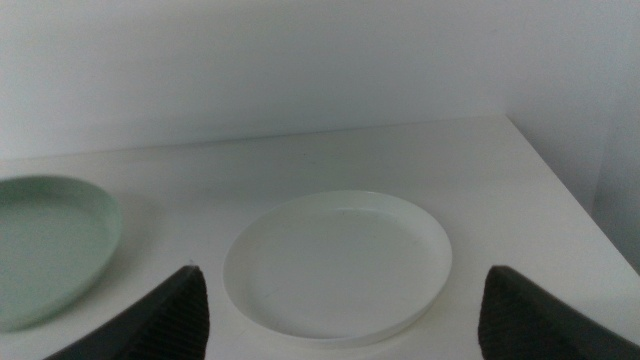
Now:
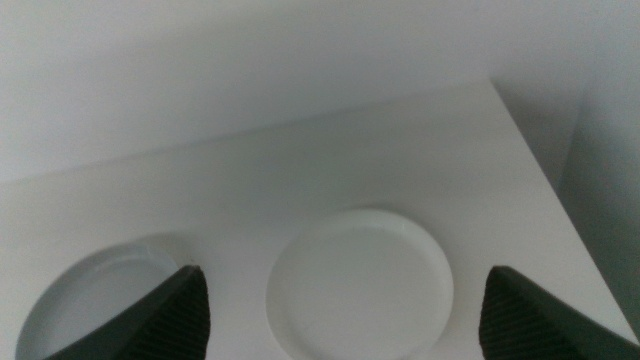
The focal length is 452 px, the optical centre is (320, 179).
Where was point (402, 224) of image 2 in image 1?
[399, 205]
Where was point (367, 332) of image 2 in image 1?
[342, 301]
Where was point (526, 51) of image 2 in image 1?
[544, 89]
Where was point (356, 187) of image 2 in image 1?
[353, 182]
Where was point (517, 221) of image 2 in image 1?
[533, 217]
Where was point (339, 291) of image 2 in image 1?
[316, 262]
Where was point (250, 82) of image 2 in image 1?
[261, 84]
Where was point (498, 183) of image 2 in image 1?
[512, 186]
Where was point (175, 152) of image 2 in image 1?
[171, 147]
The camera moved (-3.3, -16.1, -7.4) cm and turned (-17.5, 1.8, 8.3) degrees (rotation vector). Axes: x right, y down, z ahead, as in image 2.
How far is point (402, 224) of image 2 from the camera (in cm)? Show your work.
In image 1: (399, 205)
Lens distortion: small
Without the rotation = (399, 205) rotated by (17.5, -1.8, -8.3) degrees = (380, 54)
Disparity in y = 54 − 224 = -170 px
Pixels from centre = 54 − 179 = -125 px
Depth = (focal length × move down − pixels from centre × move ahead) ÷ disparity = (452 × (-16.1) − (-125) × (-7.4)) ÷ (-170) = (-7277.2 − 925) ÷ (-170) = -8202.2 ÷ (-170) = 48.2 cm
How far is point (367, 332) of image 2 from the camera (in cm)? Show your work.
In image 1: (342, 301)
Lens distortion: small
Without the rotation = (342, 301) rotated by (17.5, -1.8, -8.3) degrees = (334, 157)
Disparity in y = 157 − 332 = -175 px
Pixels from centre = 157 − 179 = -22 px
Depth = (focal length × move down − pixels from centre × move ahead) ÷ disparity = (452 × (-16.1) − (-22) × (-7.4)) ÷ (-175) = (-7277.2 − 162.8) ÷ (-175) = -7440 ÷ (-175) = 42.5 cm
